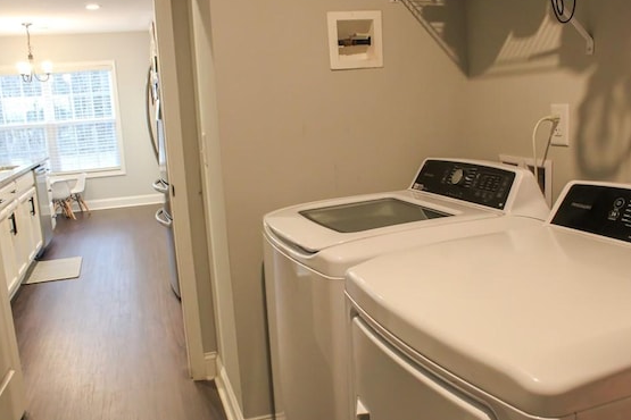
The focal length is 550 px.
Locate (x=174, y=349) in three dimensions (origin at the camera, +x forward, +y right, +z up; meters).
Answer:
(3.15, -0.81, -0.80)

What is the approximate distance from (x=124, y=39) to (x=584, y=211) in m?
7.54

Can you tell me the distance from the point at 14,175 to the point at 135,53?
153 inches

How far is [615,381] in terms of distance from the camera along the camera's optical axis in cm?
69

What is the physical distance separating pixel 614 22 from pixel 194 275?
2072 millimetres

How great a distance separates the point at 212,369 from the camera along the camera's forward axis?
2807 millimetres

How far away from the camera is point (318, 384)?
1.35m

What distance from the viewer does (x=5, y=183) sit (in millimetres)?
3973

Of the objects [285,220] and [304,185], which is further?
[304,185]

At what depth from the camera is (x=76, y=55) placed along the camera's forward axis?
753 centimetres

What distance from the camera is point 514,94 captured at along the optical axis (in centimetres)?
177

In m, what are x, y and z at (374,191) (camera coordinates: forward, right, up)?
(2.00, 0.22, 0.07)

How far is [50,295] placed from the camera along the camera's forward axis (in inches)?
164

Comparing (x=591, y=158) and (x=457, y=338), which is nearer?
(x=457, y=338)

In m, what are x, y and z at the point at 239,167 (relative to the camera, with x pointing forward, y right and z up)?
(1.83, -0.25, 0.14)

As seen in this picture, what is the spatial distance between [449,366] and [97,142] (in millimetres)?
7923

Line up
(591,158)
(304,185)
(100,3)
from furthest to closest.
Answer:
(100,3) → (304,185) → (591,158)

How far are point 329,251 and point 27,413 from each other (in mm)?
2039

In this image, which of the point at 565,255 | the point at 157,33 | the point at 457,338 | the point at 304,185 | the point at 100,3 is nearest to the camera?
the point at 457,338

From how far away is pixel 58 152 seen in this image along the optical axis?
7.79 metres

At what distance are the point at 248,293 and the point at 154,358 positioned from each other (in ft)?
4.57

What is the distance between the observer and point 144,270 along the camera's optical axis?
184 inches

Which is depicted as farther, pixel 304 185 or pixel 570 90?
pixel 304 185
